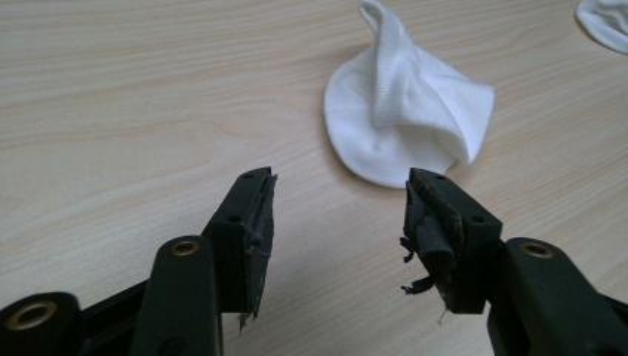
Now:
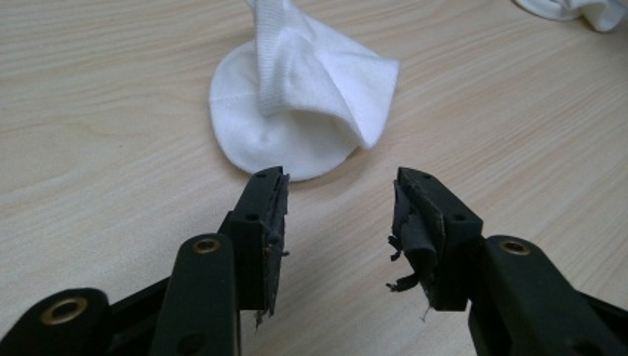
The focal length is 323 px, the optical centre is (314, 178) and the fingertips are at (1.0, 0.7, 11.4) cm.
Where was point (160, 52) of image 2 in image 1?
[273, 64]
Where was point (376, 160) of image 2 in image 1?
[469, 176]
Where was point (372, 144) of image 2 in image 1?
[472, 160]
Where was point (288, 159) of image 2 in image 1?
[396, 167]
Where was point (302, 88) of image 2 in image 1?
[420, 106]
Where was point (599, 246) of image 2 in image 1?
out of view
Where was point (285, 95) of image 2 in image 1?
[403, 111]
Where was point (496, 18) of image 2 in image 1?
[572, 50]
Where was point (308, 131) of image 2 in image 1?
[412, 144]
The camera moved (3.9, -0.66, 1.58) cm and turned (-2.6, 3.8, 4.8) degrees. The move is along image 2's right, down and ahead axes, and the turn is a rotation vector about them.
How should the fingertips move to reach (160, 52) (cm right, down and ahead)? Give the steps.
Match in image 1: (273, 64)
Lens distortion: small
Corrected for the turn = (273, 64) rotated by (2.6, -3.8, -4.8) degrees = (240, 51)
Shift in x = 240 − 160 = 80 px
Pixels from centre = 240 − 314 = -74 px
Depth = (focal length × move right − pixels from centre × move ahead) / shift = (323 × 3.9 − (-74) × 1.58) / 80 = (1259.7 − (-116.92)) / 80 = 1376.62 / 80 = 17.2 cm
Right of the camera = (x − centre x) × depth / focal length = (160 − 314) × 17.2 / 323 = -8.2 cm
Down from the camera = (y − centre y) × depth / focal length = (52 − 178) × 17.2 / 323 = -6.7 cm
Offset = (right, down, depth) − fingertips = (-8.2, -6.7, 17.2) − (1.0, 0.7, 11.4) = (-9.2, -7.4, 5.8) cm
Between the fingers? no
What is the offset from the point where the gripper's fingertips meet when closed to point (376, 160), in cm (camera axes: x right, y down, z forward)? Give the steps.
Match in image 1: (469, 176)
Lens distortion: small
Corrected for the turn = (469, 176) rotated by (2.6, -3.8, -4.8) degrees = (442, 150)
Shift in x = 442 − 376 = 66 px
Pixels from centre = 442 − 314 = 128 px
Depth = (focal length × move right − pixels from centre × move ahead) / shift = (323 × 3.9 − 128 × 1.58) / 66 = (1259.7 − 202.24) / 66 = 1057.46 / 66 = 16.0 cm
Right of the camera = (x − centre x) × depth / focal length = (376 − 314) × 16.0 / 323 = 3.1 cm
Down from the camera = (y − centre y) × depth / focal length = (160 − 178) × 16.0 / 323 = -0.9 cm
Offset = (right, down, depth) − fingertips = (3.1, -0.9, 16.0) − (1.0, 0.7, 11.4) = (2.1, -1.6, 4.6) cm
Between the fingers? no
